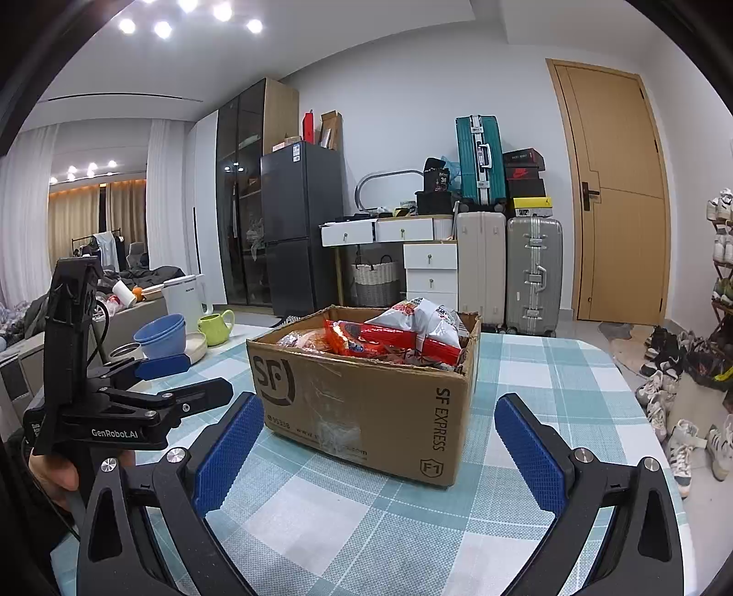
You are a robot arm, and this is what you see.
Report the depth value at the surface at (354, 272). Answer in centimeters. about 242.2 centimeters
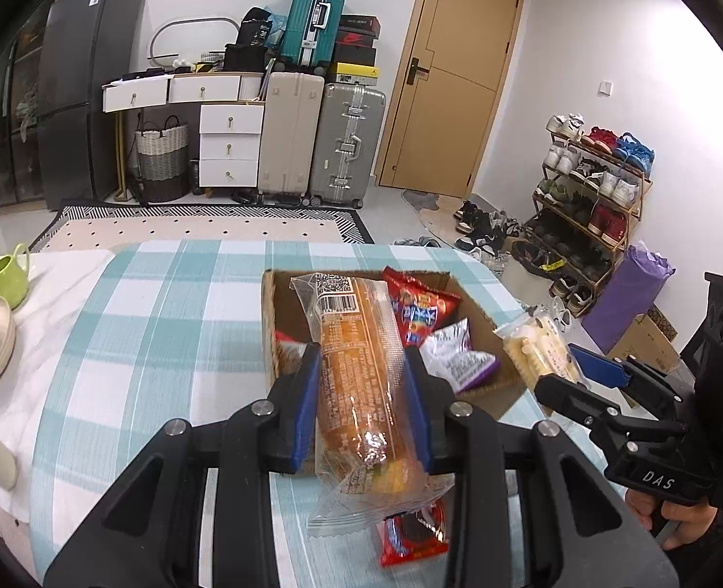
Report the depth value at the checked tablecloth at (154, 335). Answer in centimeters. about 35.3 centimeters
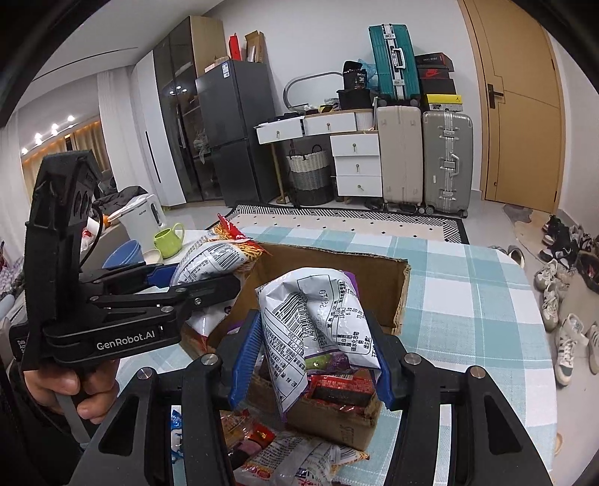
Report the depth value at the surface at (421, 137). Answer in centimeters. about 139.9 centimeters
